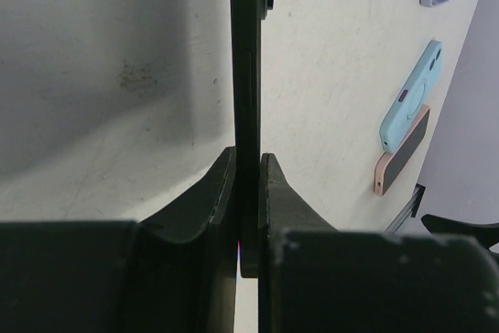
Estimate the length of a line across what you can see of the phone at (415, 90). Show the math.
Actual size ≈ 15.4 cm
Opposite edges: (383, 148), (441, 44)
Size in pixels = sqrt((441 - 383)^2 + (148 - 44)^2) = 119 px
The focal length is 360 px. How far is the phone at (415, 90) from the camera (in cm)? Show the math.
Depth = focal length * actual size / size in pixels = 360 * 15.4 / 119 = 46.6 cm
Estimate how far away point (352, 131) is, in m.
0.374
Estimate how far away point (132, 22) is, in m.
0.145
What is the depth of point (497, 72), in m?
0.650
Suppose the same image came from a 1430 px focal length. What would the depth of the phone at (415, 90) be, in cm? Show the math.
Depth = focal length * actual size / size in pixels = 1430 * 15.4 / 119 = 185.1 cm
